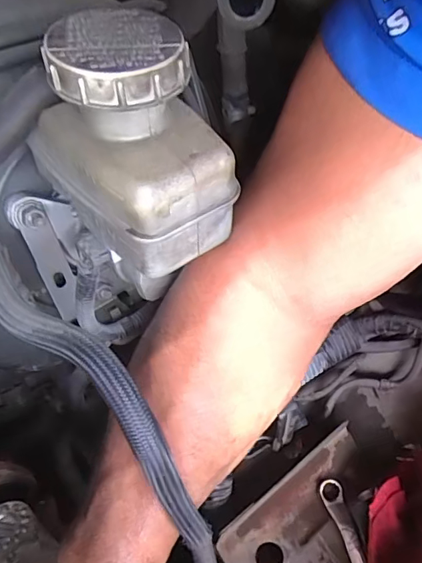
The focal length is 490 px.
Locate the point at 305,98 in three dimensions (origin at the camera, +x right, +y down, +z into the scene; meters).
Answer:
(0.043, -0.080, 0.226)

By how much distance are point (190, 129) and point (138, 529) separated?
0.214 meters

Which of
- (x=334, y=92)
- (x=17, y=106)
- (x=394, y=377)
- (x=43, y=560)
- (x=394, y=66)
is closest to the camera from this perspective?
(x=394, y=66)

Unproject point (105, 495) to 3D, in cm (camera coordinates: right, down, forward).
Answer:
(-6.1, 12.6, 27.8)

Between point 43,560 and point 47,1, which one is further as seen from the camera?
point 43,560

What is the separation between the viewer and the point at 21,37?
27.2 centimetres

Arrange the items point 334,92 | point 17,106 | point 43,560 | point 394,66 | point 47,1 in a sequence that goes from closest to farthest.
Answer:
point 394,66, point 334,92, point 17,106, point 47,1, point 43,560

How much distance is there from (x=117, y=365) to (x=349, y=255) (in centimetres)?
11.6

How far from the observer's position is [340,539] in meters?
0.324

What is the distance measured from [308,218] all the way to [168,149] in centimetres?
6.7

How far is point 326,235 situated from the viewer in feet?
0.705

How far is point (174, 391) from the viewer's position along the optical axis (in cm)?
25.6

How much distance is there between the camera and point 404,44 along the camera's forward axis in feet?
0.603

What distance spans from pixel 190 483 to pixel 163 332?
0.090m

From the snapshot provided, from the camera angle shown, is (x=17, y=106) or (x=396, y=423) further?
(x=396, y=423)

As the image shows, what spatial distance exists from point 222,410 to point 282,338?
0.050m

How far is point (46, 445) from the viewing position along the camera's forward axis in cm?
51.2

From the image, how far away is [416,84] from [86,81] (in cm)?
12.1

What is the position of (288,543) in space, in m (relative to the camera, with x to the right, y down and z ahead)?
(0.056, 0.187, 0.325)

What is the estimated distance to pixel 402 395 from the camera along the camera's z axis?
38.6 centimetres

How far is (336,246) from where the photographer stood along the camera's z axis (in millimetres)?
217

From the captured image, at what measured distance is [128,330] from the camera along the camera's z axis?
0.333m

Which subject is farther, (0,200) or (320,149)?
(0,200)
